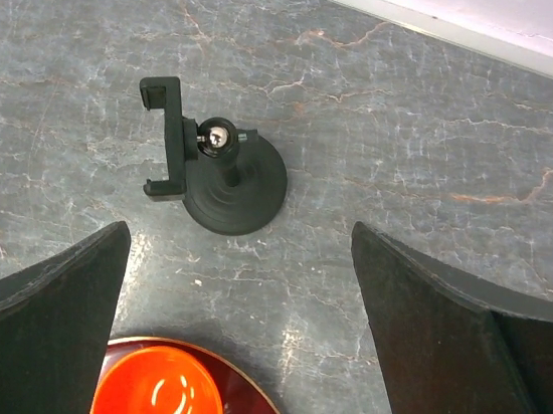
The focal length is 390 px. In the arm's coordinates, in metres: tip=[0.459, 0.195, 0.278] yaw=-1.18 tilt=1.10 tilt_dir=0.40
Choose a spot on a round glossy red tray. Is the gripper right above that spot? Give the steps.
Round glossy red tray: at (244, 399)
Spot straight below the gripper: (250, 257)
Gap right in the picture ≈ -0.007 m
Gap up in the picture ≈ -0.131 m
Picture right, in the arm's axes = (cos(yaw), sin(yaw)) = (cos(-1.18), sin(-1.18)) = (0.381, -0.925)
Picture up, in the arm's axes = (-sin(yaw), cos(yaw)) = (0.925, 0.381)
Move = gap right × picture right + gap up × picture up = -0.007 × (0.381, -0.925) + (-0.131) × (0.925, 0.381) = (-0.124, -0.043) m
New position = tip + move = (0.459, 0.195) + (-0.124, -0.043) = (0.335, 0.152) m
Distance to move = √((-0.124)² + (-0.043)²) = 0.131 m
Lined up (within 0.02 m)? 0.131 ≥ 0.02, so no
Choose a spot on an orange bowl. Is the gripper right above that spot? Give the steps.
Orange bowl: at (160, 381)
Spot straight below the gripper: (250, 257)
Gap right in the picture ≈ -0.082 m
Gap up in the picture ≈ -0.109 m
Picture right, in the arm's axes = (cos(yaw), sin(yaw)) = (cos(-1.18), sin(-1.18)) = (0.381, -0.925)
Picture up, in the arm's axes = (-sin(yaw), cos(yaw)) = (0.925, 0.381)
Move = gap right × picture right + gap up × picture up = -0.082 × (0.381, -0.925) + (-0.109) × (0.925, 0.381) = (-0.132, 0.034) m
New position = tip + move = (0.459, 0.195) + (-0.132, 0.034) = (0.327, 0.229) m
Distance to move = √((-0.132)² + 0.034²) = 0.136 m
Lined up (within 0.02 m)? 0.136 ≥ 0.02, so no
